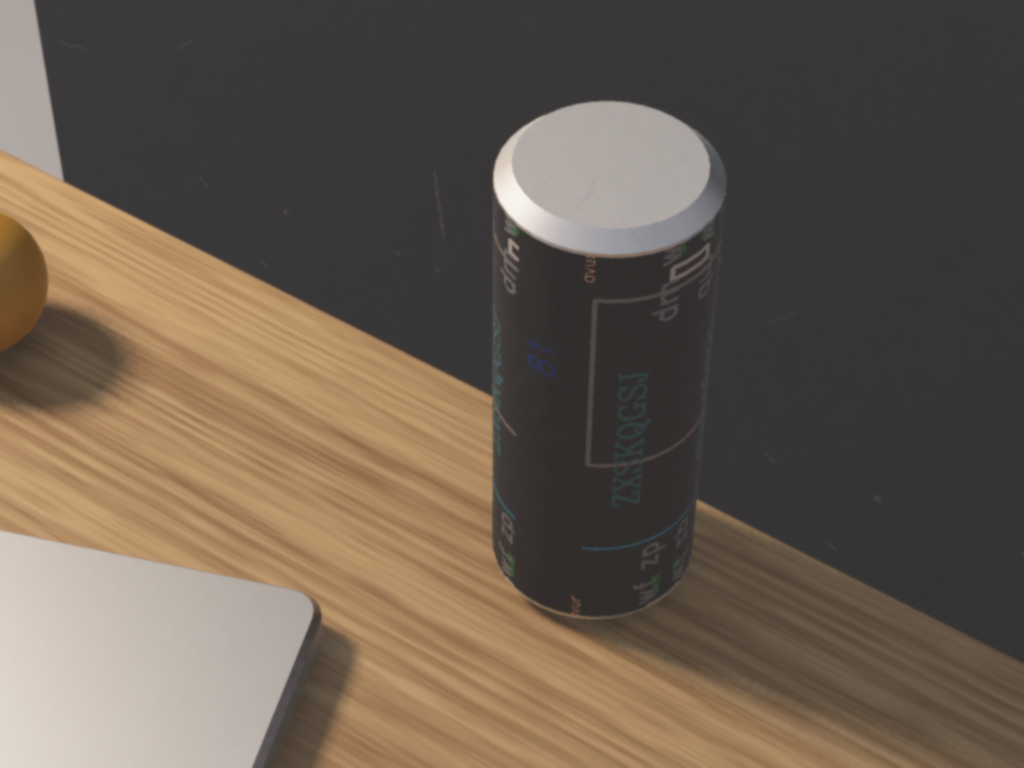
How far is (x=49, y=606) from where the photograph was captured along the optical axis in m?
0.599

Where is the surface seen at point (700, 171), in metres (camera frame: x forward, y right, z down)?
(0.532, 0.043, -0.048)

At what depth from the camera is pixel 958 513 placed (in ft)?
3.572

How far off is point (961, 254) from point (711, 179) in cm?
48.3

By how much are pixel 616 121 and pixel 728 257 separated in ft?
1.765

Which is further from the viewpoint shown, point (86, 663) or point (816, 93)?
point (816, 93)

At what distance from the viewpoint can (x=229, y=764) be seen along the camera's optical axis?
1.852 feet

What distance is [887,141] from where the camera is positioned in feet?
3.212

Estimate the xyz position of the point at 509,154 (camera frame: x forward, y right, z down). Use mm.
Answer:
(537, -1, -52)

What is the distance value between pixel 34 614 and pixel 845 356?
0.551 metres

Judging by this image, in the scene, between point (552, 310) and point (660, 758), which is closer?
point (552, 310)

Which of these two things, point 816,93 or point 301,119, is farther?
point 301,119

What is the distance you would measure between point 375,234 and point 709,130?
24.7cm

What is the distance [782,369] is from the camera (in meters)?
1.101

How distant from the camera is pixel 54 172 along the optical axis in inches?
78.09

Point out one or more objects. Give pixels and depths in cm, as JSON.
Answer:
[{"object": "can", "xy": [601, 353], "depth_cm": 54.0}]

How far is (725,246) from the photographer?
107.4cm

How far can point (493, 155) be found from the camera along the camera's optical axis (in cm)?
113.1
